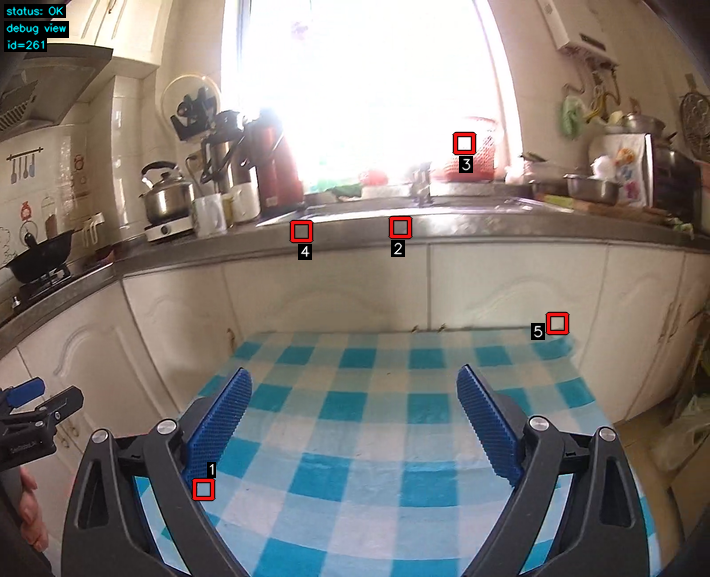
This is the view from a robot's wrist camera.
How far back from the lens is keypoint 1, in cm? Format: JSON {"estimate_cm": 20.6}
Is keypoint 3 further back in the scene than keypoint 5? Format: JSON {"estimate": true}
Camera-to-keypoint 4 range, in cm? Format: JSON {"estimate_cm": 44.0}
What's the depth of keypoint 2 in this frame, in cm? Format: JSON {"estimate_cm": 41.6}
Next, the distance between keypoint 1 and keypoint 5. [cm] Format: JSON {"estimate_cm": 65.9}
